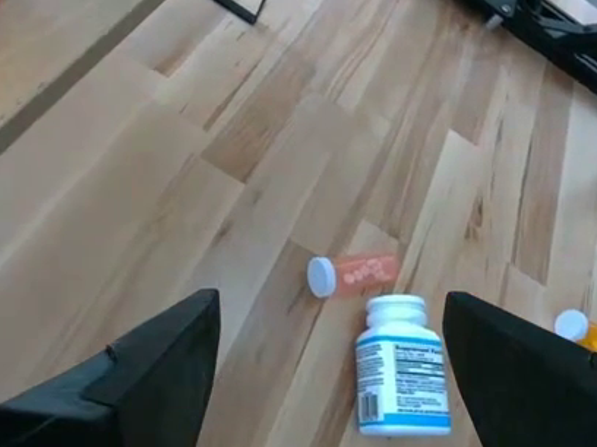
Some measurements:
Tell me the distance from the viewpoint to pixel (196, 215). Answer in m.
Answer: 0.316 m.
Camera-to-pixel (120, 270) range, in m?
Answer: 0.282 m.
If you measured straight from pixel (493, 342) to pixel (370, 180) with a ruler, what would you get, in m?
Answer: 0.306 m.
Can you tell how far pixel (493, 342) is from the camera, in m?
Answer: 0.085 m.
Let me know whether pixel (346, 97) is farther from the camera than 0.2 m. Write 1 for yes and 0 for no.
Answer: 1
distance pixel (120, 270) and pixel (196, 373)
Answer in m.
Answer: 0.215 m.
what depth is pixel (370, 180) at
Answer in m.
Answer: 0.384 m.
